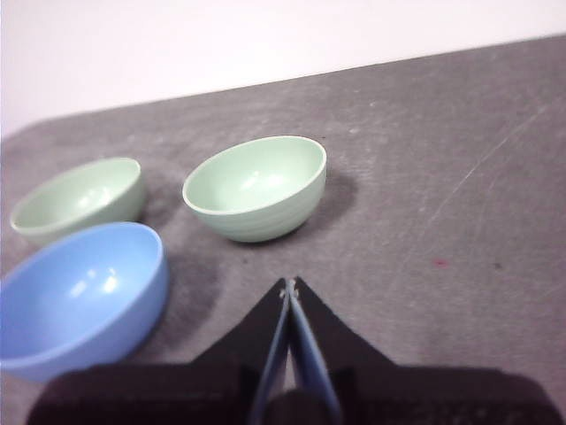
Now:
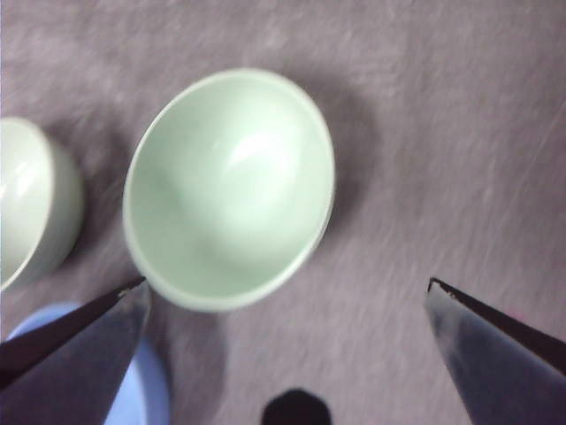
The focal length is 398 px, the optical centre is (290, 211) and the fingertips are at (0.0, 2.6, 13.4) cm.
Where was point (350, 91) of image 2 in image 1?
[340, 175]
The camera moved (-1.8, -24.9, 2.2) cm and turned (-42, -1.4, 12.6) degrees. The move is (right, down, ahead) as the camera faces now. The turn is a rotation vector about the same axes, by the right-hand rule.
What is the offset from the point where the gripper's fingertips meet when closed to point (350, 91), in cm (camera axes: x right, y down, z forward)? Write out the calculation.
In image 1: (340, 175)
Lens distortion: small
Corrected for the turn = (340, 175) rotated by (42, 1.4, -12.6) degrees = (319, -236)
Shift in y = -236 − 91 = -327 px
Pixels from centre = -236 − 211 = -447 px
Depth = (focal length × move down − pixels from centre × move ahead) / shift = (398 × (-24.9) − (-447) × 2.2) / (-327) = (-9910.2 − (-983.4)) / (-327) = -8926.8 / (-327) = 27.3 cm
Right of the camera = (x − centre x) × depth / focal length = (350 − 290) × 27.3 / 398 = 4.1 cm
Down from the camera = (y − centre y) × depth / focal length = (91 − 211) × 27.3 / 398 = -8.2 cm
From the fingertips = (right, down, depth) − fingertips = (4.1, -8.2, 27.3) − (0.0, 2.6, 13.4) = (4.1, -10.8, 13.9) cm
Between the fingers? no
